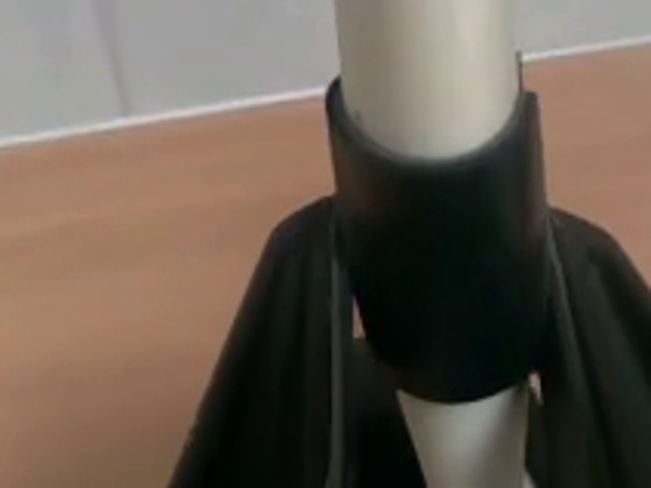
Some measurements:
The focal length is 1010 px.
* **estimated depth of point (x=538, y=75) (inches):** 24.2
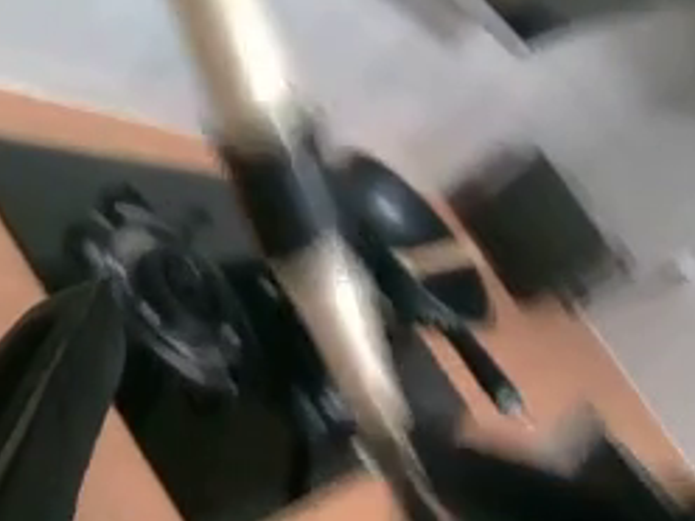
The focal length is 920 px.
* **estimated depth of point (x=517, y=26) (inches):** 46.1
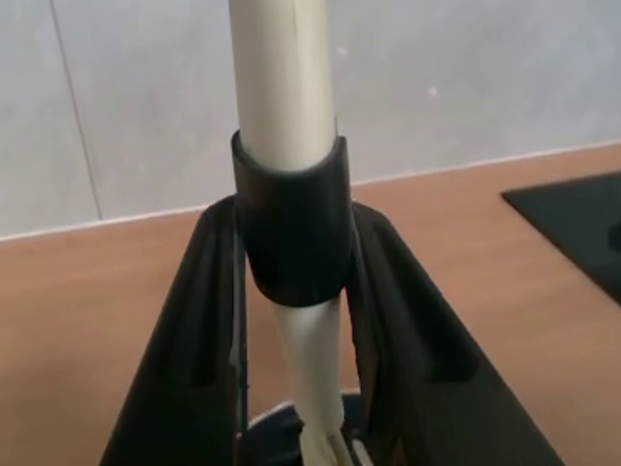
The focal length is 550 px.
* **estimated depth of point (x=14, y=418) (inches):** 15.9
